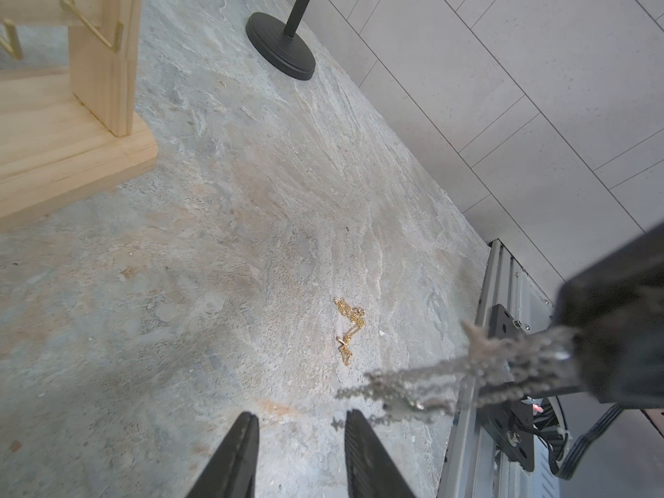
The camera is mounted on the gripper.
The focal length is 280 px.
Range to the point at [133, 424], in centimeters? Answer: 12.3
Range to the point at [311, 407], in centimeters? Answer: 18.4
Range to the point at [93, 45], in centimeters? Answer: 14.5
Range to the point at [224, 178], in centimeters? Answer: 23.7
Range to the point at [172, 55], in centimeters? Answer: 27.3
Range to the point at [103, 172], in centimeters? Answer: 16.5
